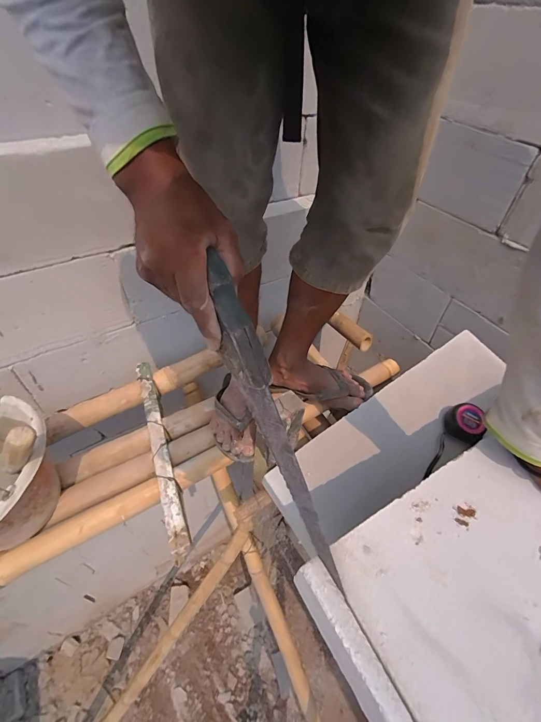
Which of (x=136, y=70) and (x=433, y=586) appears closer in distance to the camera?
(x=136, y=70)

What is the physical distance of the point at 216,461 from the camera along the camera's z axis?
69.8cm

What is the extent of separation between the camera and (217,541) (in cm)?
254.1

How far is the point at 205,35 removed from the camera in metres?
0.353

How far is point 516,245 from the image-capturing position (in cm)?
83.0

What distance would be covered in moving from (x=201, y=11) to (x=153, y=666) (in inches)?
71.03

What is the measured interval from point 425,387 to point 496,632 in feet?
1.587

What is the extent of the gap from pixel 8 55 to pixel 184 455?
0.764 m

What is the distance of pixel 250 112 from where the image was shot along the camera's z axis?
0.399 meters

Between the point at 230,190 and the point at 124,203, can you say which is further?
the point at 124,203

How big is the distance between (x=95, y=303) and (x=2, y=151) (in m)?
0.319

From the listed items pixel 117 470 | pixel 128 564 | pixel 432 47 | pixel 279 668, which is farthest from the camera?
pixel 279 668

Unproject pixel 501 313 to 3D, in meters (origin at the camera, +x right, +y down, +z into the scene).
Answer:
(0.641, -0.133, 0.938)

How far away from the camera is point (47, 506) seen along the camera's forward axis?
1.983 ft

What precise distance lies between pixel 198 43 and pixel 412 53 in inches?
9.20

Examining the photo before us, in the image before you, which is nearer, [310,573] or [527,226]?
[310,573]

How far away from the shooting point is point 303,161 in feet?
3.149

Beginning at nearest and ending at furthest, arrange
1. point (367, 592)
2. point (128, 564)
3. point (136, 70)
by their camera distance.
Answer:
1. point (136, 70)
2. point (367, 592)
3. point (128, 564)

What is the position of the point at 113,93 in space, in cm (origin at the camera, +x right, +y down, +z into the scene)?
(-11.6, -19.8, 25.0)

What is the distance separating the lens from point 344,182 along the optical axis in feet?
1.519

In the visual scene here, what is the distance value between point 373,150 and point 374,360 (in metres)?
1.148

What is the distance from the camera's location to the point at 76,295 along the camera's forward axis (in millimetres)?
774

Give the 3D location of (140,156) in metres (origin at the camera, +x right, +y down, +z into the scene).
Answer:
(-0.100, -0.156, 0.259)
